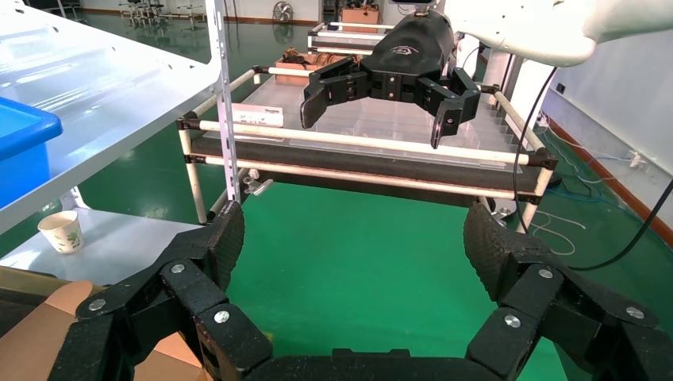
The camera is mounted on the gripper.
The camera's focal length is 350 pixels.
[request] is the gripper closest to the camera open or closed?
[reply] open
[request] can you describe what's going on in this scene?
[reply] it's an indoor workspace seen from a robot's wrist, with black gripper fingers in the foreground and a second robot arm with a black gripper reaching in from the upper right. a pipe-framed rack stands ahead, with white shelving holding a blue bin on the left. there's also some cardboard at the lower left, cables on the right and a fan in the background.
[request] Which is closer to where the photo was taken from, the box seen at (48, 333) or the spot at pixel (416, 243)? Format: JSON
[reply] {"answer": "box seen at (48, 333)"}
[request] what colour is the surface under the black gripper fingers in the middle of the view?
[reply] bright green
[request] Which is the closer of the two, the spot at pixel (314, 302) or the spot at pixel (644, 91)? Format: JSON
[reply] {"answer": "spot at pixel (314, 302)"}
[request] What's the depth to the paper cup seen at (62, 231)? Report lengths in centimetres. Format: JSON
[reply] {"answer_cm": 76}
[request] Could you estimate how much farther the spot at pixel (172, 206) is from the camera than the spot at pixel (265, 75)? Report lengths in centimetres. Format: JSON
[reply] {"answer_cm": 54}
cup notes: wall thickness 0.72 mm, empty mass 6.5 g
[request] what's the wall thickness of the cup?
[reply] the cup's wall thickness is 0.72 mm.
